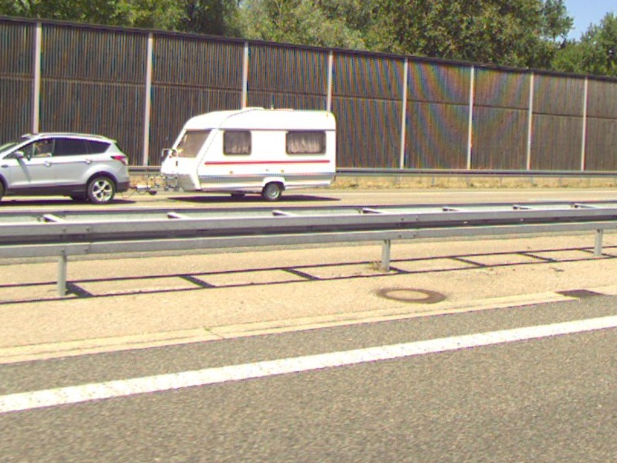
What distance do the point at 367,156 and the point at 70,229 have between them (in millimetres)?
17127

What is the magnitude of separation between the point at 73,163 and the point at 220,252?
10333 mm

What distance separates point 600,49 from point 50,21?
1218 inches

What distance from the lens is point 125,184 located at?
65.7ft

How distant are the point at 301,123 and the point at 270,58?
387 inches

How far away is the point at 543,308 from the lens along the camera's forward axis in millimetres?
7749

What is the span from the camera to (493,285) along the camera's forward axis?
347 inches

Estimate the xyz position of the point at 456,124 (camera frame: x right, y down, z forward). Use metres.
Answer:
(6.74, -4.74, 37.49)

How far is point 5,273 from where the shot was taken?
8171 mm

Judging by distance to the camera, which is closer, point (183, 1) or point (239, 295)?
point (239, 295)

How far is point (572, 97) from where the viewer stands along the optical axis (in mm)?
41853

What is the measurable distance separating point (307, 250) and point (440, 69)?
27767 millimetres

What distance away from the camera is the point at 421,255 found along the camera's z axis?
10592 mm

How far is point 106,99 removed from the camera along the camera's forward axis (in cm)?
2802

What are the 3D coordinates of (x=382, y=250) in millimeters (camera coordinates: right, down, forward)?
(952, 224, 10879)

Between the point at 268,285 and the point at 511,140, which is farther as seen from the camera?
the point at 511,140

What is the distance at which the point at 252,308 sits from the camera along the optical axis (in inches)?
281

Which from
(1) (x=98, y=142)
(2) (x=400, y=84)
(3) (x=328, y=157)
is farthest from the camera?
(2) (x=400, y=84)

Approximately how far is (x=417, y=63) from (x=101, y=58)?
14.6m

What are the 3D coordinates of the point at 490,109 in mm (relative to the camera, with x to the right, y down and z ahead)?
(8564, -5589, 38685)

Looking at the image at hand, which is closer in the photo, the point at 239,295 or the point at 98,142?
the point at 239,295

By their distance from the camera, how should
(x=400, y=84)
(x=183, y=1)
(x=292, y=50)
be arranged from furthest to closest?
(x=183, y=1)
(x=400, y=84)
(x=292, y=50)

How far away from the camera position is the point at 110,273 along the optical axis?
842 centimetres
